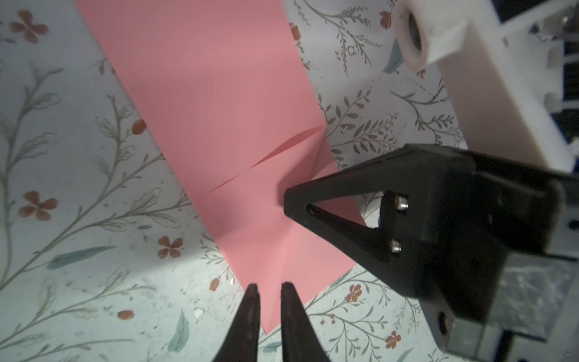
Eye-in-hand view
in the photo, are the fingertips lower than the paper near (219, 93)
Yes.
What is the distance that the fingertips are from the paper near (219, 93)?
Something like 0.104 metres.
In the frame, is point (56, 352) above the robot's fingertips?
No.
